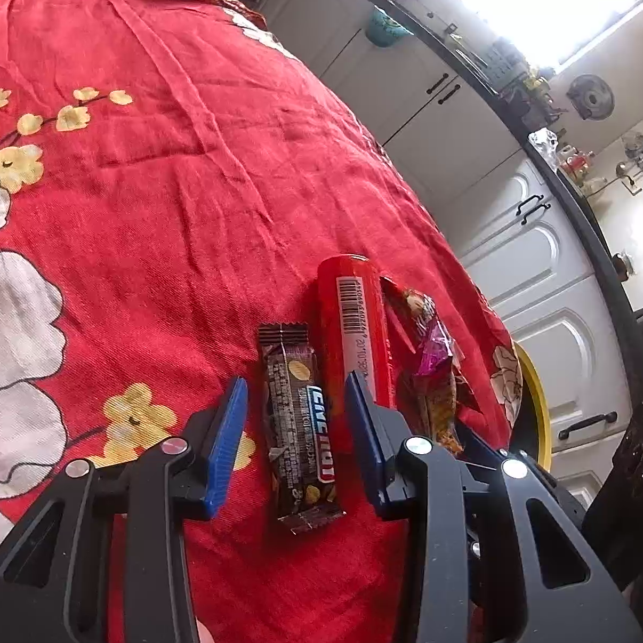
Question: In the real world, how wide is the dark snack bar wrapper?
Answer: ~0.9 inches

Question: how far apart the dark snack bar wrapper at (300, 432) and the red tube at (354, 319)
Answer: ~2.0 inches

